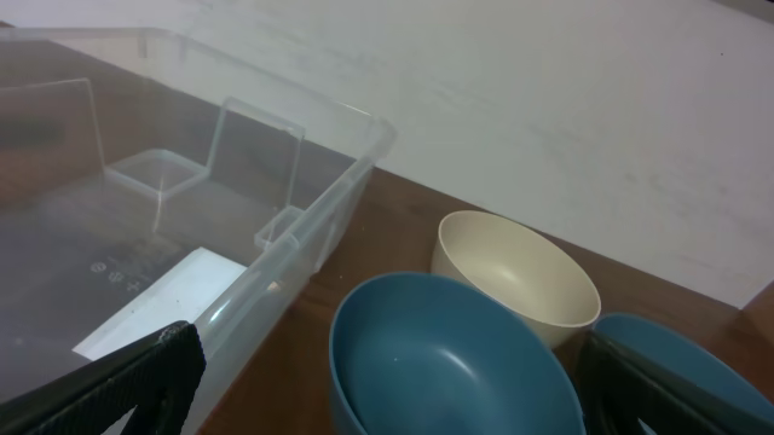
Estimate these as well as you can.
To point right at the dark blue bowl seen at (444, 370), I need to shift 0.048 m to the right and 0.172 m down.
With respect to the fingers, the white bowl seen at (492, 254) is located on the right.
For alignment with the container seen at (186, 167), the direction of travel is left.
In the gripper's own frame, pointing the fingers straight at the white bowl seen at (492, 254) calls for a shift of 0.126 m to the right and 0.161 m down.
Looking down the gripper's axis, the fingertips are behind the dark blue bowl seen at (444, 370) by 0.162 m.
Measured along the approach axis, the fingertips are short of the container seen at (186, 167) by 0.336 m.
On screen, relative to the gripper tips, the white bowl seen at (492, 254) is higher.
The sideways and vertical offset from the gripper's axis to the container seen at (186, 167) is 0.217 m to the left and 0.057 m down.
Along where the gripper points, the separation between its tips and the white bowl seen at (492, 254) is 0.329 m.
